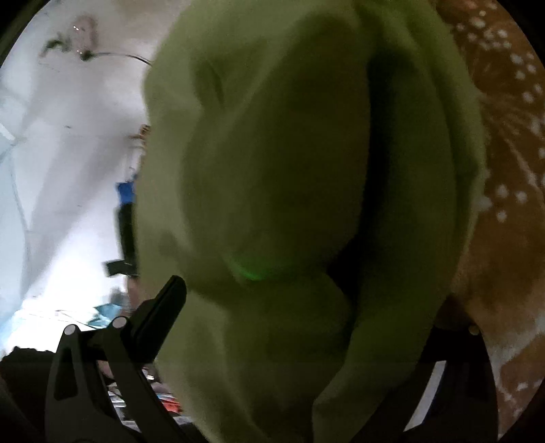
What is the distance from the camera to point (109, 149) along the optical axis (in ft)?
3.533

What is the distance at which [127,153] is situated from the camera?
115.7 centimetres

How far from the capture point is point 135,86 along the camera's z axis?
0.612 meters

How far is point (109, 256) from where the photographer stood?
1134 mm

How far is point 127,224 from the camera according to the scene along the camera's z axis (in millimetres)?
227

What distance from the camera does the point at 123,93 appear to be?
0.639 metres

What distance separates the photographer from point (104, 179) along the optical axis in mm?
1094

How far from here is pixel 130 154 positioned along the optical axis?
1166 mm
